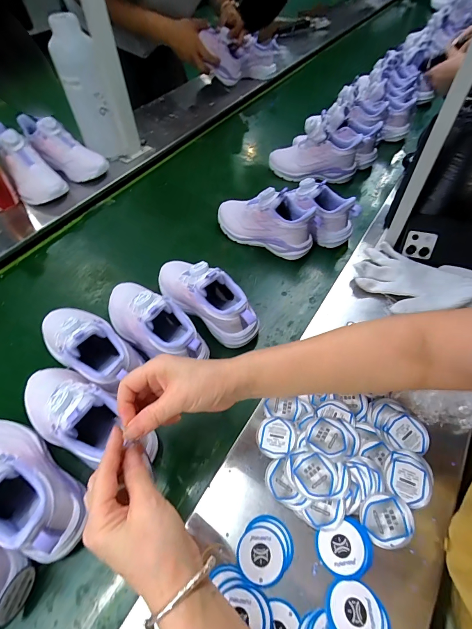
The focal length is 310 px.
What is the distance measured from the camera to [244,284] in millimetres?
566

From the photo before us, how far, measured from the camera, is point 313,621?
0.945 ft

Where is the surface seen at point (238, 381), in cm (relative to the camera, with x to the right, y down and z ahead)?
(0.3, 6.5, 30.6)

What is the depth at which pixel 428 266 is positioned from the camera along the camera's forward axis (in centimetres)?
52.8

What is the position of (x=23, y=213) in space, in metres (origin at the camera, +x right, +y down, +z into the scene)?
(-0.479, -0.228, 0.703)

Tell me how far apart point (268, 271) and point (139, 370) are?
36.0 centimetres

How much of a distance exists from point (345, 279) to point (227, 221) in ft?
0.845

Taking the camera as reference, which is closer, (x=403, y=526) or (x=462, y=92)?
(x=403, y=526)

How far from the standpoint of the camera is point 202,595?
0.741ft

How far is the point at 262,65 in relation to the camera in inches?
43.55

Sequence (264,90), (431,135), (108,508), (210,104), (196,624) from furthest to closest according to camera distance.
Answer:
(264,90)
(210,104)
(431,135)
(108,508)
(196,624)

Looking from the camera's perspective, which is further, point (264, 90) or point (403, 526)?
point (264, 90)

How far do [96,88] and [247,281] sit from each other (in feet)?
1.796

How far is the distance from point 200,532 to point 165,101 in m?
1.198

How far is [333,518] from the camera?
1.081ft

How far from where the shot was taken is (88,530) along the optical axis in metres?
0.238

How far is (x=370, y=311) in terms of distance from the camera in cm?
48.8

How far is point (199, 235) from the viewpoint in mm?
641

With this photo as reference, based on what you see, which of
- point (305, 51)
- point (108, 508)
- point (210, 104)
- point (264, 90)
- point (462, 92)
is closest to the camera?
point (108, 508)

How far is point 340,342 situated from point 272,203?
1.061 ft

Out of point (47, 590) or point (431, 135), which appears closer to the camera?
point (47, 590)

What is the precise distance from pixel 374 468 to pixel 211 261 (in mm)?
425

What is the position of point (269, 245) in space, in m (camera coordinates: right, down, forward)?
(0.066, -0.134, 0.602)
